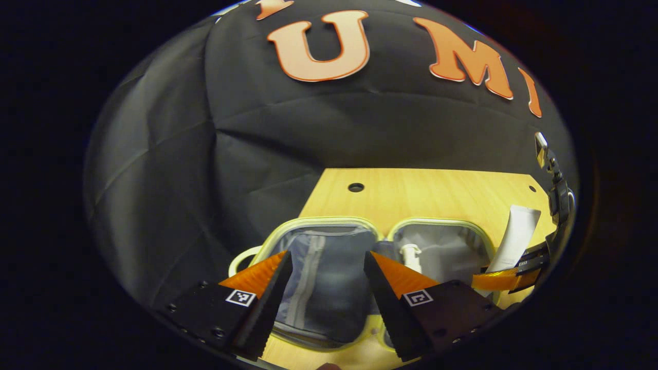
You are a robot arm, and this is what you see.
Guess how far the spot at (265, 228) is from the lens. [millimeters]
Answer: ~762 millimeters
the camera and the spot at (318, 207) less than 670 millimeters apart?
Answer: yep
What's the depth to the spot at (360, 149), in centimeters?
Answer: ~53.6 centimeters
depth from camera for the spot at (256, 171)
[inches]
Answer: ~26.2 inches
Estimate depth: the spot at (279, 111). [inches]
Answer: ~18.8 inches
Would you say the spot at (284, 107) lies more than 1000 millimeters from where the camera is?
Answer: nope
